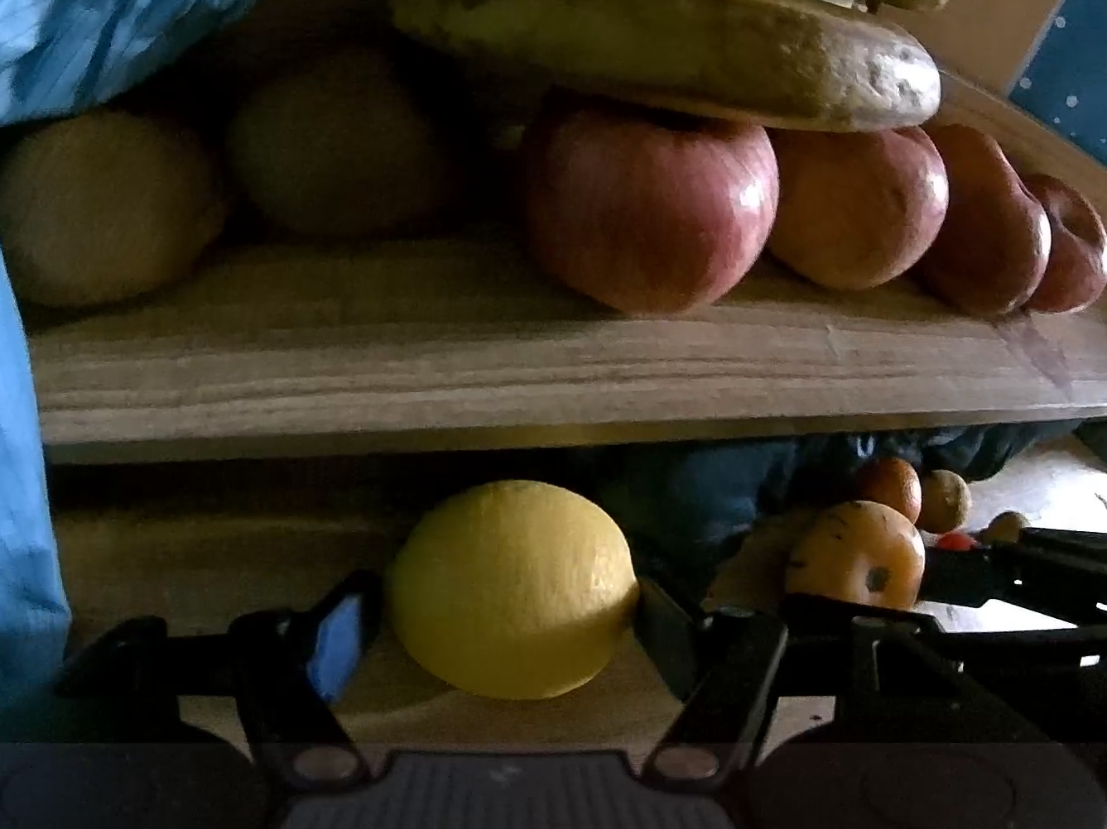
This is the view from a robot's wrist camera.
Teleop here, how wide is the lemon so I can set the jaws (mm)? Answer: 54
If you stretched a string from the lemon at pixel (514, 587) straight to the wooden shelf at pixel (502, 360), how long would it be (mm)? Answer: 51
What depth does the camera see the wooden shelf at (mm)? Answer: 141
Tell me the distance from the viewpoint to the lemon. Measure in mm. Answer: 127
